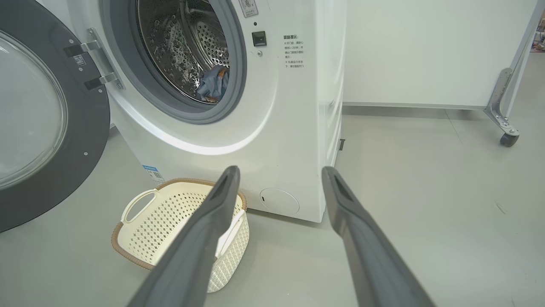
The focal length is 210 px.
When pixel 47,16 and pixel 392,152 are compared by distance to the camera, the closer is pixel 47,16.
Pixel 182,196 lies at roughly 0.64 metres from the camera.
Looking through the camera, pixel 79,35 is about 0.44 metres away.
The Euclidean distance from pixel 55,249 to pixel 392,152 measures 1.27 metres.
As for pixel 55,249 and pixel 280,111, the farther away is pixel 55,249.
